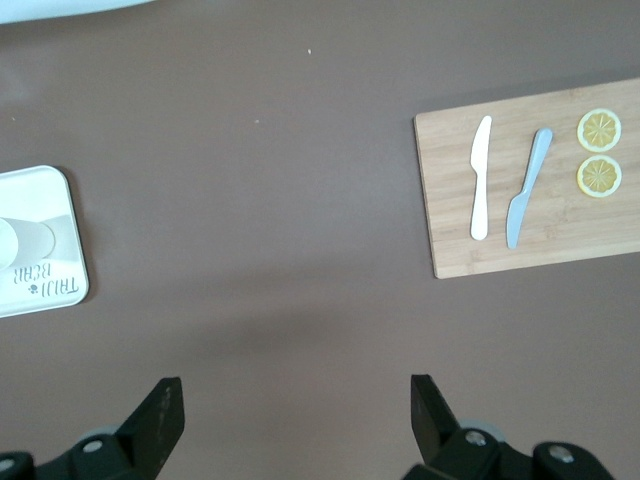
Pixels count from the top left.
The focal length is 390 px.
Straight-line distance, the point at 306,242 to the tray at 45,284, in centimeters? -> approximately 42.1 cm
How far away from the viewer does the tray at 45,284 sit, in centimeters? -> approximately 60.8 cm
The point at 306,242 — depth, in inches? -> approximately 23.0 in
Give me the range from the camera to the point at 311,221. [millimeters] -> approximately 582 mm
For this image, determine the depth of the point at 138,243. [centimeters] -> approximately 59.9 cm
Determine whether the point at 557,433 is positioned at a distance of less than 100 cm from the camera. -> yes
